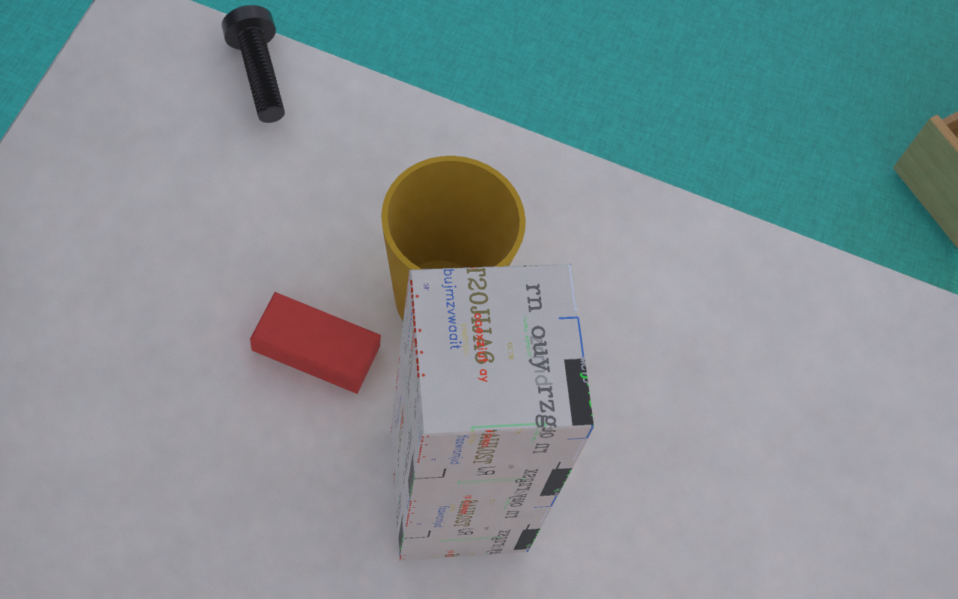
**If I'm looking through this camera, how far away is the box at (486, 407)? Give it in centimetres. Leave out the unit.**
50.0

**How far does the cup at (449, 219) sit from the bolt at (254, 49)? Give it in centimetres. Leave out the unit.**
16.3

**Compute the depth of the cup at (449, 219) in camera coordinates. Give it in centimetres. Leave out the unit.**
70.1

**Which is the more distant of point (443, 269) and the block at (315, 342)?**
block at (315, 342)

